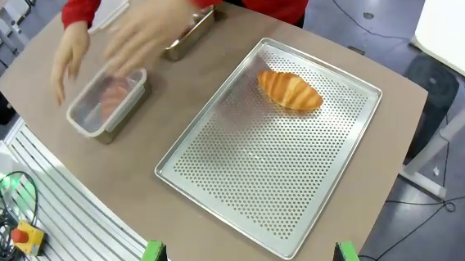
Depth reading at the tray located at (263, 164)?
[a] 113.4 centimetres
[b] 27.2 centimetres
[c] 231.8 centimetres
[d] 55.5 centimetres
d
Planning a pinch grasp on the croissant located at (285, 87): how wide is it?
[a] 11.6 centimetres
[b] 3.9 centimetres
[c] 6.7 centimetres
c
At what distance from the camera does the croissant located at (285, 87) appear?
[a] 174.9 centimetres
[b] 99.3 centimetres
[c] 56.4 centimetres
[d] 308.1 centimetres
c
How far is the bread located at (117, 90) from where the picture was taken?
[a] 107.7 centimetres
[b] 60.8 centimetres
b
